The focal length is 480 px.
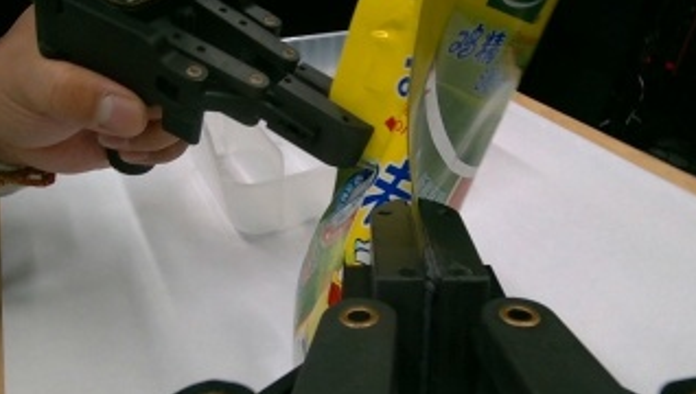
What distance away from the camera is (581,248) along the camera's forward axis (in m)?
0.348

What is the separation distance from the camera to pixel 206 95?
186 mm

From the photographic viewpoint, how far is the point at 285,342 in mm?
270

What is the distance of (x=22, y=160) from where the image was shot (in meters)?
0.241

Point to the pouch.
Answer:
(456, 64)

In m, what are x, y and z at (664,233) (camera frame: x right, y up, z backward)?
(0.255, -0.029, -0.368)

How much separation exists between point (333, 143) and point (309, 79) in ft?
0.114

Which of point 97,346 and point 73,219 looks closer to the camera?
point 97,346

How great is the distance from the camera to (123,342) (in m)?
0.267

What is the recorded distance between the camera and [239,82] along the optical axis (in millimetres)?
182

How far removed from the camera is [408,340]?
0.080 metres

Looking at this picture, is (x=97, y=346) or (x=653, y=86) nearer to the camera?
(x=97, y=346)

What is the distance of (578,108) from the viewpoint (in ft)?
5.079

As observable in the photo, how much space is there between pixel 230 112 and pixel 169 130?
42mm

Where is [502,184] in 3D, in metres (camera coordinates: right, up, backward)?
(0.137, 0.011, -0.413)

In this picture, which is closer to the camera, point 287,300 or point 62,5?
point 62,5

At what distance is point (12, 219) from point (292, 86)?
0.277 m

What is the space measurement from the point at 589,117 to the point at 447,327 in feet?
5.466
